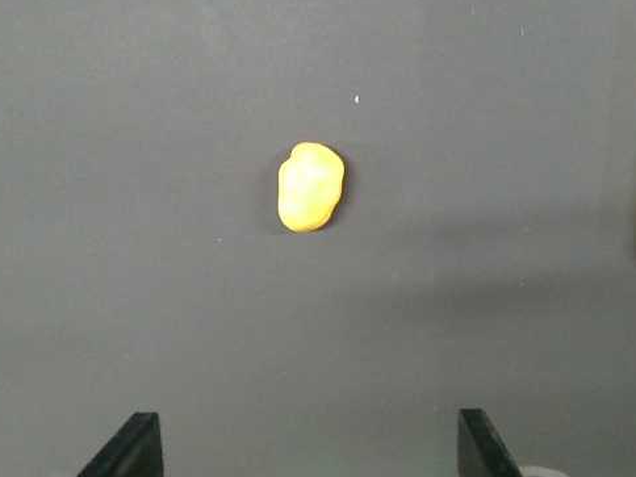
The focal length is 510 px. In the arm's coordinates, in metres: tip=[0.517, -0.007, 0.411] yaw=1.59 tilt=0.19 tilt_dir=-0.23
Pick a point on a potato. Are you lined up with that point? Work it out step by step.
Potato: at (310, 187)
Going straight down, the gripper lands at: (349, 209)
Error right in the picture ~ -0.036 m
Error up in the picture ~ 0.032 m
Picture right, in the arm's axes = (cos(yaw), sin(yaw)) = (cos(1.59), sin(1.59)) = (-0.019, 1.000)
Picture up, in the arm's axes = (-sin(yaw), cos(yaw)) = (-1.000, -0.019)
Move = error right * picture right + error up * picture up = -0.036 * (-0.019, 1.000) + 0.032 * (-1.000, -0.019) = (-0.031, -0.037) m
New position = tip + move = (0.517, -0.007) + (-0.031, -0.037) = (0.486, -0.044) m
Distance to move = sqrt((-0.031)**2 + (-0.037)**2) = 0.048 m
Lined up (within 0.02 m)? 0.048 >= 0.02, so no
